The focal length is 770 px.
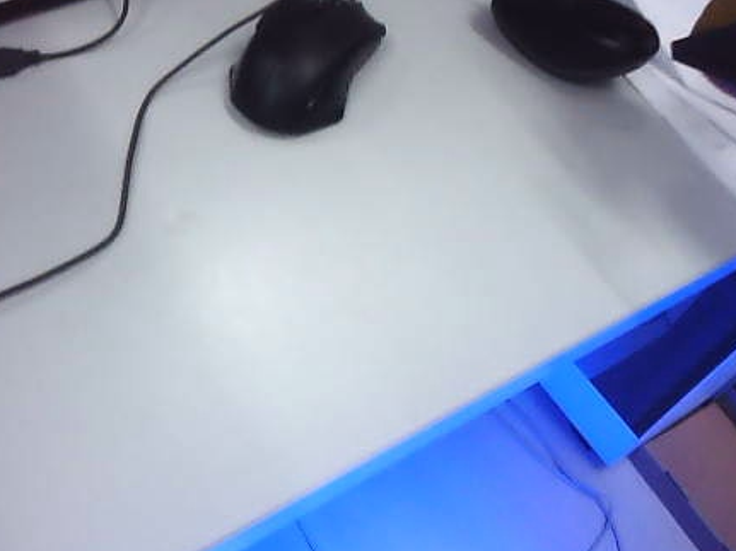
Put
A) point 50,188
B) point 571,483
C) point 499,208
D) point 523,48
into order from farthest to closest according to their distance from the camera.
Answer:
point 571,483, point 523,48, point 499,208, point 50,188

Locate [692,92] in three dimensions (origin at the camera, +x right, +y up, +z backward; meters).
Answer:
(0.215, 0.121, -0.515)

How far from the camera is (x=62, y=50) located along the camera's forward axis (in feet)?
1.399

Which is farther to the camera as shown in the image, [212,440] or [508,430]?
[508,430]

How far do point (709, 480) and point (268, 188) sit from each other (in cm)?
104.6

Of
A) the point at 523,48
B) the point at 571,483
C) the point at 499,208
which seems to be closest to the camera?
the point at 499,208

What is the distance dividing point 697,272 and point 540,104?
0.455 feet

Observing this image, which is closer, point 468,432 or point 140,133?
point 140,133

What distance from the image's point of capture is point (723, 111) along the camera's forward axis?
50.8 centimetres

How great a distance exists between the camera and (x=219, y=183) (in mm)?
393

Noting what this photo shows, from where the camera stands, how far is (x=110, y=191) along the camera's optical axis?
1.235 ft

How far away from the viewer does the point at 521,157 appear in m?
0.447

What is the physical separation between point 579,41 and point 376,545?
2.557 ft

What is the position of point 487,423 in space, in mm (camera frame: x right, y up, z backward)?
(185, -230, -1195)

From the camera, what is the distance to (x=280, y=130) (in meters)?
0.416

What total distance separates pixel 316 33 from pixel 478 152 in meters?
0.112

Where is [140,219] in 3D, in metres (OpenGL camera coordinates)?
(-0.108, 0.027, -0.371)

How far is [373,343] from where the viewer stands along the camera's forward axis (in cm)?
35.4

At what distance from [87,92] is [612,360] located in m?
0.842

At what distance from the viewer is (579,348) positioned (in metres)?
0.380

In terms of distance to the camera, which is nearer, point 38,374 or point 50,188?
point 38,374

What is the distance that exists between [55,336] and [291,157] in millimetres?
153

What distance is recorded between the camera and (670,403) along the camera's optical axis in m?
1.026
